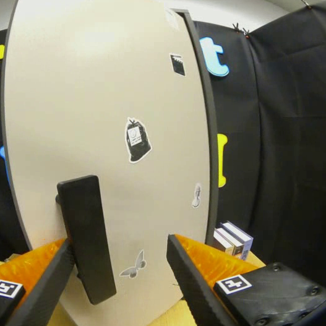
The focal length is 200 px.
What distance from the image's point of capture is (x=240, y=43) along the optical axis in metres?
0.961

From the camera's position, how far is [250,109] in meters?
1.007

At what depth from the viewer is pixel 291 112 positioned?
849mm

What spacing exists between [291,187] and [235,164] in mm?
347

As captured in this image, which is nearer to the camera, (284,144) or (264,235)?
(284,144)

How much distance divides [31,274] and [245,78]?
3.983 ft

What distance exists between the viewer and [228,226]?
659 mm

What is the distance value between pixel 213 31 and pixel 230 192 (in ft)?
3.367

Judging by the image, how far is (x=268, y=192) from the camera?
104.0cm

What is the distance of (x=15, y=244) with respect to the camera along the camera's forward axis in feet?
2.192

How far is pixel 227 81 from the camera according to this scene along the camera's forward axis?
0.948m

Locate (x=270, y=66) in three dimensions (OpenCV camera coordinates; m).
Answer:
(0.633, -0.583, 0.891)

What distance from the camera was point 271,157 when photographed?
3.322ft

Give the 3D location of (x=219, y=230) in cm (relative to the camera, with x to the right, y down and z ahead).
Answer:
(20.2, 26.1, 64.5)

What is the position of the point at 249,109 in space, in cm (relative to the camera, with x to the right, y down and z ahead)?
(48.7, -32.1, 100.5)

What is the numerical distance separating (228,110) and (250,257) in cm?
78.3

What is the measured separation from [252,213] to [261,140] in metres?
0.489

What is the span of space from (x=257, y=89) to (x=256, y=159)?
45.3 centimetres

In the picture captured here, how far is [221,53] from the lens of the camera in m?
0.923
